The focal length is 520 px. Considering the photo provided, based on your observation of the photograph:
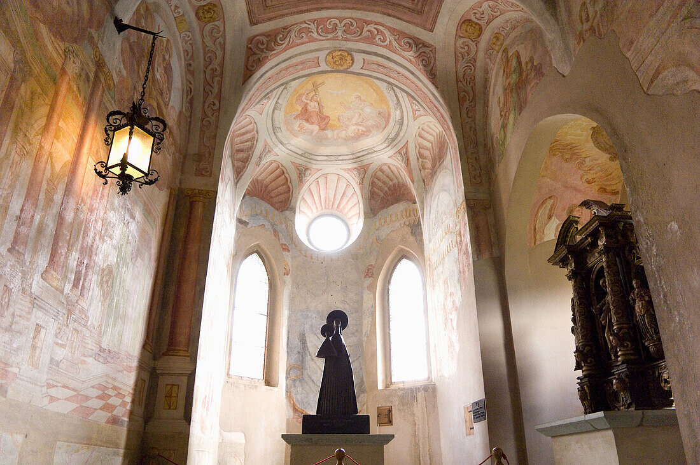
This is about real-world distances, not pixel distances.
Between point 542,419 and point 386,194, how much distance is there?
7.88 meters

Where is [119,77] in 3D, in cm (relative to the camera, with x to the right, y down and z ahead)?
(-268, -181, 610)

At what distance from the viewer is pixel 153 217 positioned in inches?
299

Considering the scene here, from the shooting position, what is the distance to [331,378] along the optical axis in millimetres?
7148

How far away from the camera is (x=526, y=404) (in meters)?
7.80

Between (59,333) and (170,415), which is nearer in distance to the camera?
(59,333)

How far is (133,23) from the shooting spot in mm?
6758

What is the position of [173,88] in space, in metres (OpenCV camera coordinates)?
(-2.85, -2.33, 8.46)

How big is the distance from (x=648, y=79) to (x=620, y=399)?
3.28 metres

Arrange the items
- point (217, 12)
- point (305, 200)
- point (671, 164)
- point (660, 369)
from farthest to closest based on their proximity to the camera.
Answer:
point (305, 200)
point (217, 12)
point (660, 369)
point (671, 164)

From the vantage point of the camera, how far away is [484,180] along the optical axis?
9.57 meters

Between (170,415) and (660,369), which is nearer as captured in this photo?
(660,369)

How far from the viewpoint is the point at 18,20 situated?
13.2 ft

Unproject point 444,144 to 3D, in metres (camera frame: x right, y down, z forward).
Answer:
(2.12, -1.99, 11.79)

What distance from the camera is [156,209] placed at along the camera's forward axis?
7707mm

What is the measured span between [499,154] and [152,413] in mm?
6876

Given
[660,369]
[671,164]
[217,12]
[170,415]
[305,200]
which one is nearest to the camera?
[671,164]

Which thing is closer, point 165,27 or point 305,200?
point 165,27

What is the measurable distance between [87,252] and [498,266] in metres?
6.19

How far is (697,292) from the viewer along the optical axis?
3.89 m

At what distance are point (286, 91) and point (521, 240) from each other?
6.40 m

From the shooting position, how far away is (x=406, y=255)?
1366 centimetres

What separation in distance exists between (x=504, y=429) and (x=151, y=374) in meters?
5.24
